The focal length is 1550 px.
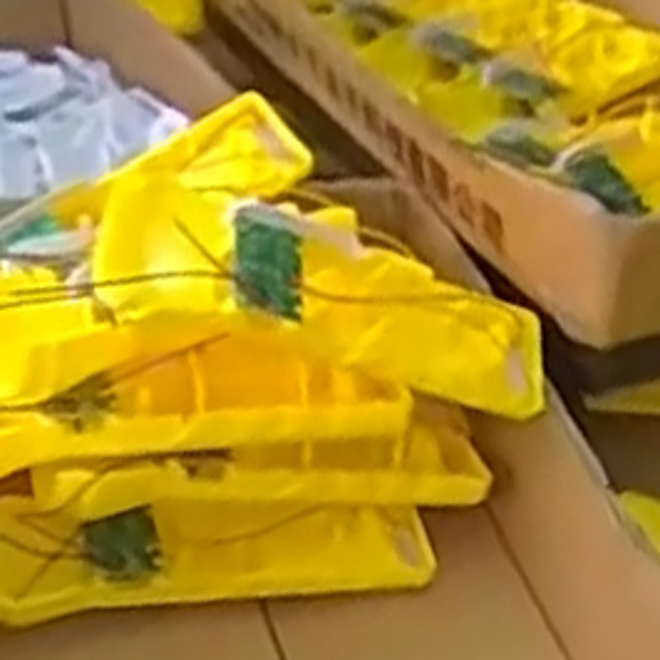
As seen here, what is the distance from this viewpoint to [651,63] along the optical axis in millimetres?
810

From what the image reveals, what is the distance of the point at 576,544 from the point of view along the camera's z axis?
54.0 centimetres

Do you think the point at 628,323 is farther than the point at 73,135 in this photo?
No

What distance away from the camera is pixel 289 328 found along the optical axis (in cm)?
52.4

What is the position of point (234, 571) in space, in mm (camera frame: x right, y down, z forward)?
(-34, 86, 548)

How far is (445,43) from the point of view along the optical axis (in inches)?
31.14

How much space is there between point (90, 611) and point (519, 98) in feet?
1.116

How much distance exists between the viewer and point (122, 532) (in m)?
0.545

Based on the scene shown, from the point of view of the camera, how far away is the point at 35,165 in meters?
0.757

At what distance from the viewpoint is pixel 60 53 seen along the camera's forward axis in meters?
0.837

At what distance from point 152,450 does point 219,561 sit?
0.050 metres

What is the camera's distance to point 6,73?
82.1 cm

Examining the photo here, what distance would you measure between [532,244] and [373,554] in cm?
13.2

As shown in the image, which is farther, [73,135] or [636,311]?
[73,135]

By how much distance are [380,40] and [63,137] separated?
169 mm

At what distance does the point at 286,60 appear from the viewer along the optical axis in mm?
742

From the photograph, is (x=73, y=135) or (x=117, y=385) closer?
(x=117, y=385)

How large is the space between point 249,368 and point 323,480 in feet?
0.163

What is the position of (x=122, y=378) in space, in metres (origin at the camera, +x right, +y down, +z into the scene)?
(-0.069, 0.017, 0.525)

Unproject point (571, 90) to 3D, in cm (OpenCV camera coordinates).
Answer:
(11.4, -11.2, 73.8)

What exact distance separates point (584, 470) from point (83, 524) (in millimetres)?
177
